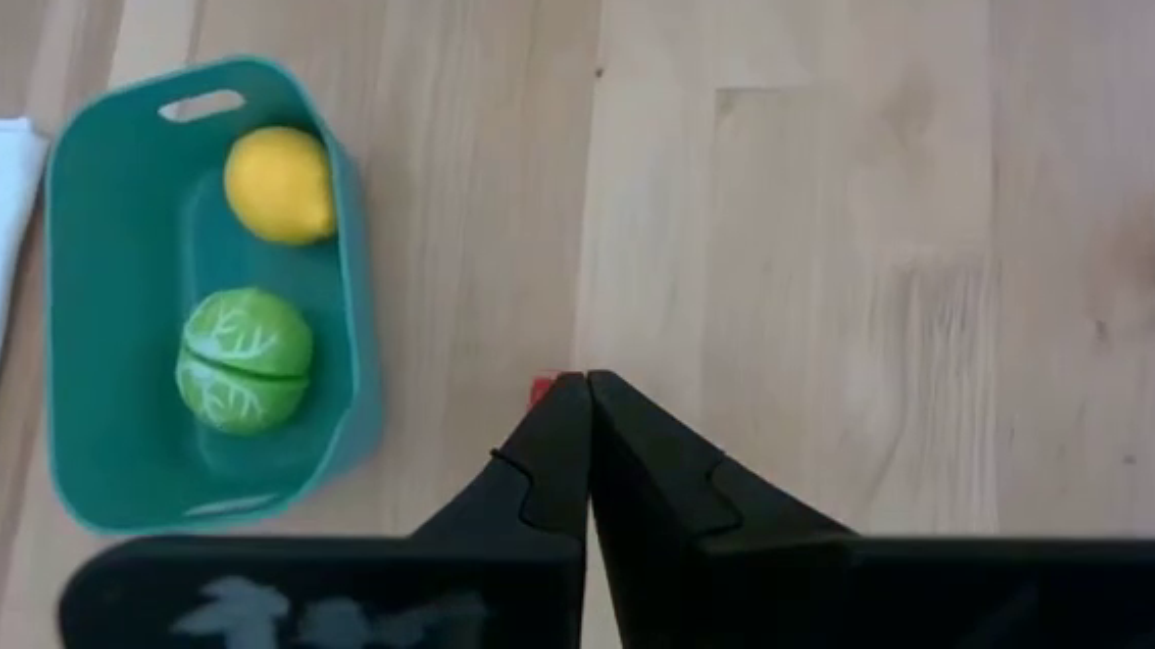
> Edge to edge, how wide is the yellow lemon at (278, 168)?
Probably around 3.9 cm.
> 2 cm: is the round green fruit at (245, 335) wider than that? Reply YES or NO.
YES.
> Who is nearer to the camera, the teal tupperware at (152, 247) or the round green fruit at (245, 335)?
I'd say the round green fruit.
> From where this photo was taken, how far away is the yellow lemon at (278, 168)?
The yellow lemon at (278, 168) sits about 23.9 cm away.
